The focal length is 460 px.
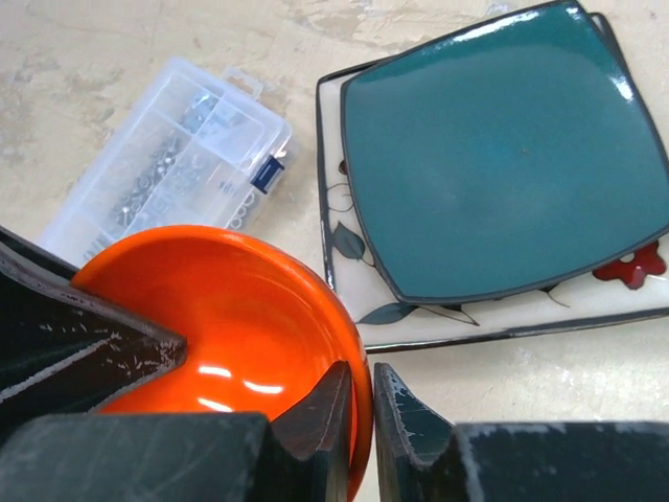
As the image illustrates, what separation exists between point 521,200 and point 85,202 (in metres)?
0.337

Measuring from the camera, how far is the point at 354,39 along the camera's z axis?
394mm

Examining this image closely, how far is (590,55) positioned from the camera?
0.907 feet

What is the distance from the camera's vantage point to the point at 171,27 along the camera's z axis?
0.462 m

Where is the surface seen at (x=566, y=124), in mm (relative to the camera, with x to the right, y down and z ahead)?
(146, -79, 274)

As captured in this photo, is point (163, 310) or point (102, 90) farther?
point (102, 90)

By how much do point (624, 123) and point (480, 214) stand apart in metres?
0.101

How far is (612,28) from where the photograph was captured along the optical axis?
296mm

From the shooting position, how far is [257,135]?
34.9 centimetres

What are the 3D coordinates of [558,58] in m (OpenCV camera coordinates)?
(0.146, -0.125, 0.283)

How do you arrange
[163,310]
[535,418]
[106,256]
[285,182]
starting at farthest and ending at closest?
[285,182] → [535,418] → [163,310] → [106,256]

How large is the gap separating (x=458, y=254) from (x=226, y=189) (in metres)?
0.180

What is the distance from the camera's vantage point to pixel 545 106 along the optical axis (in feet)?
0.924

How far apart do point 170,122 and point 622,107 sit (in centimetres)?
32.9

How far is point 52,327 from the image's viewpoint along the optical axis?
0.137 meters

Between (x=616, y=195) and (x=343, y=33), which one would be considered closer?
(x=616, y=195)

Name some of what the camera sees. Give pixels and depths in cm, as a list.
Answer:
- patterned square plate [641,288]: 24.6 cm
- dark teal plate [504,157]: 28.3 cm

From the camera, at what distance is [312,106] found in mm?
392
